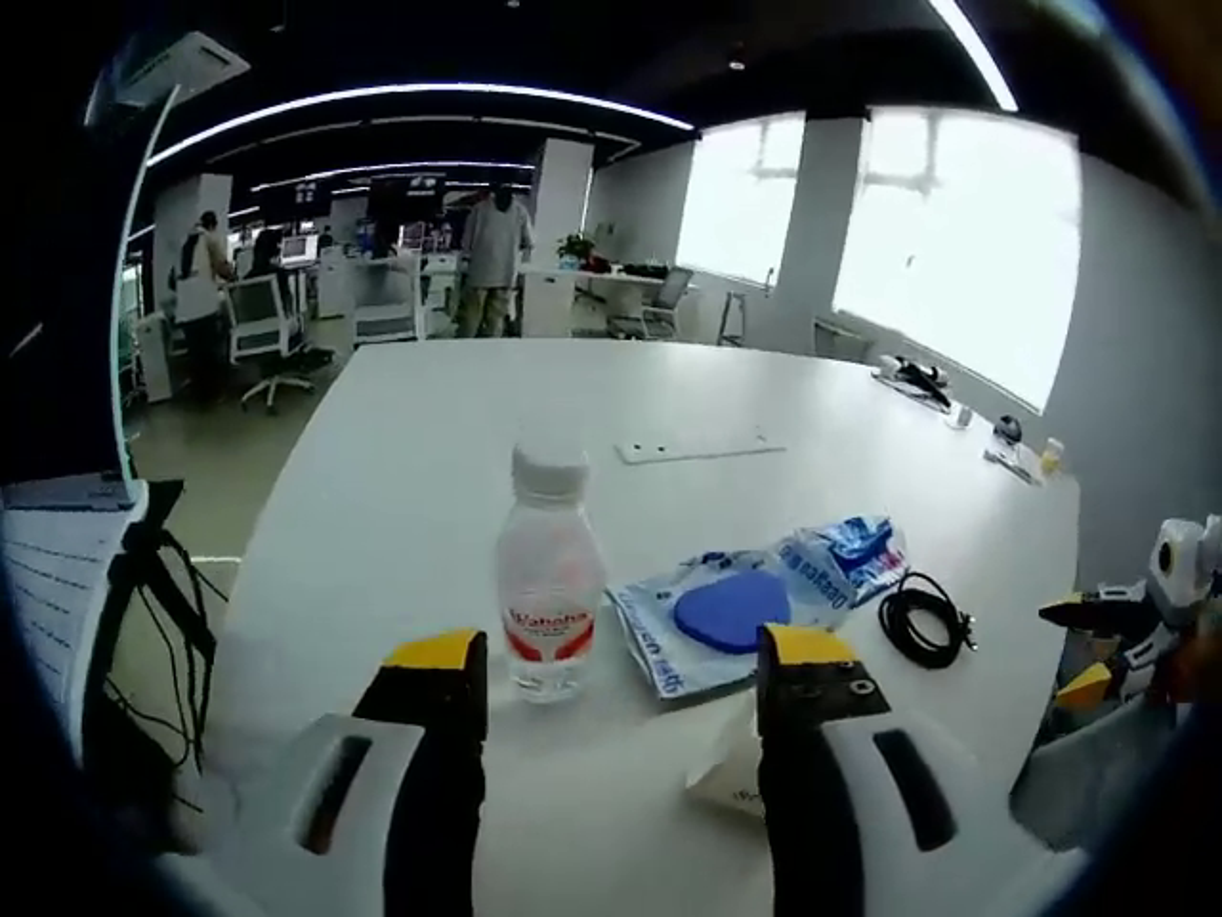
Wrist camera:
How far does the camera sit from the bottle seen at 548,562? Tell me briefly. Answer: I'd estimate 6.3 inches.
Tell me if the bottle seen at 548,562 is wider than 0.82 inches. Reply YES or NO. Answer: YES
